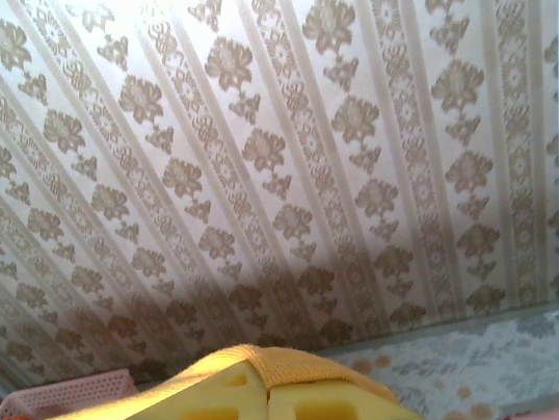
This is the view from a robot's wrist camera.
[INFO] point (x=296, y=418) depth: 67 millimetres
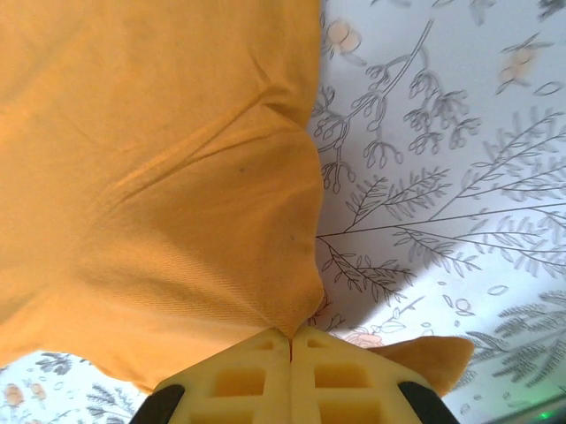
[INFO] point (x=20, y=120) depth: 211 millimetres
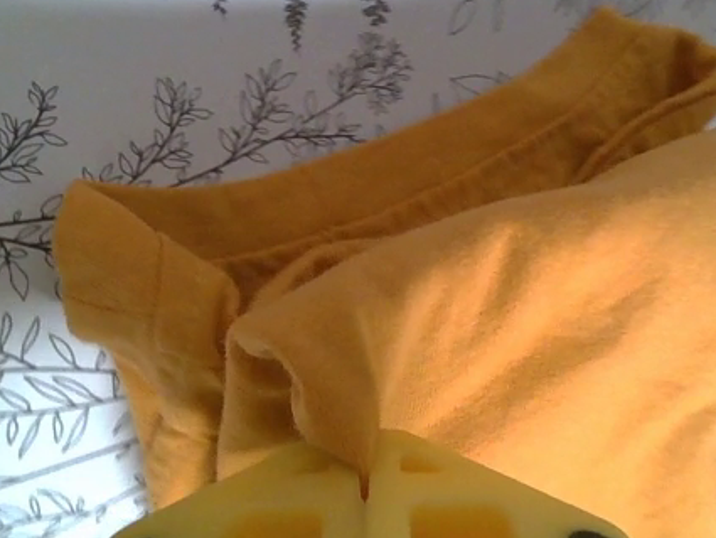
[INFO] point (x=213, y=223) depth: 127 millimetres
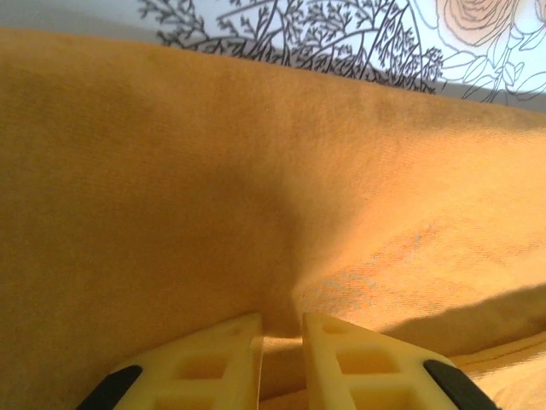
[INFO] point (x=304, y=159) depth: 80 millimetres
